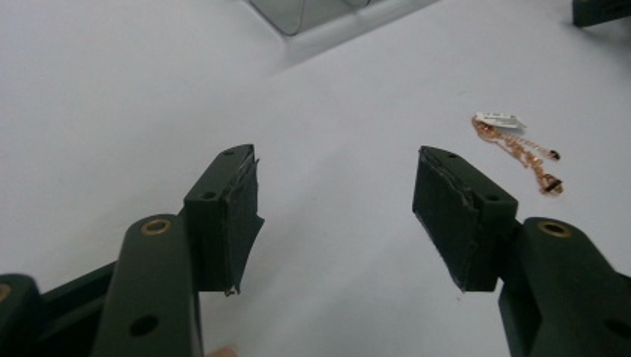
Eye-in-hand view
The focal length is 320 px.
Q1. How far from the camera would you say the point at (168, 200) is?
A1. 5.4 inches

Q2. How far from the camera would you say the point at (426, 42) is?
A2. 9.0 inches

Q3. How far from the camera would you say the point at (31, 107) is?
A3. 5.7 inches

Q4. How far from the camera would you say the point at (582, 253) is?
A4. 2.5 inches

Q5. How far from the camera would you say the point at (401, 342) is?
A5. 5.0 inches

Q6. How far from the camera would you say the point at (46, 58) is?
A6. 6.3 inches

